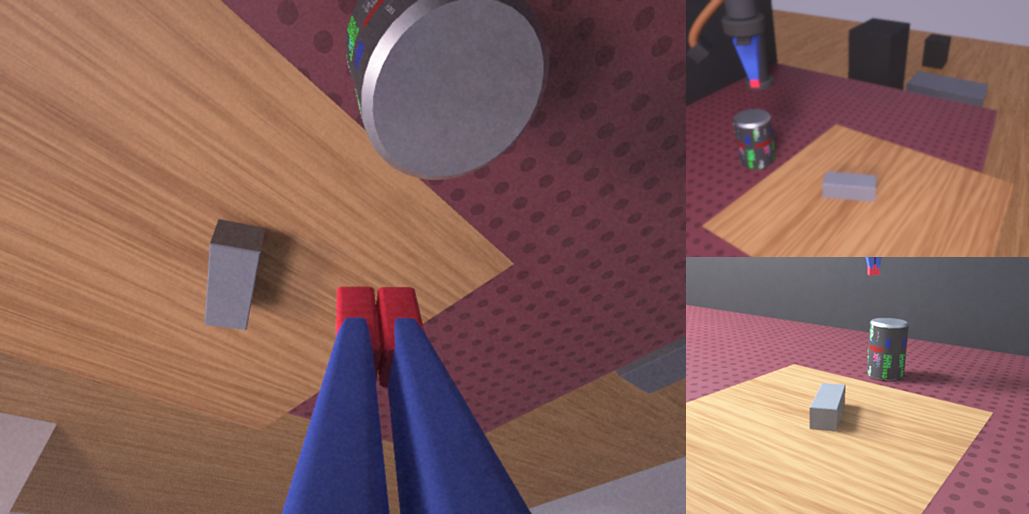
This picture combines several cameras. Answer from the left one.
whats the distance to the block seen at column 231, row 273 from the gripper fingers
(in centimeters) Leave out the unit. 22.9
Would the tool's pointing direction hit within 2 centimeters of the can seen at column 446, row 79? Nope.
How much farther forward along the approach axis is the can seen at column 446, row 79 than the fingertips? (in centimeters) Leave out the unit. 8.6
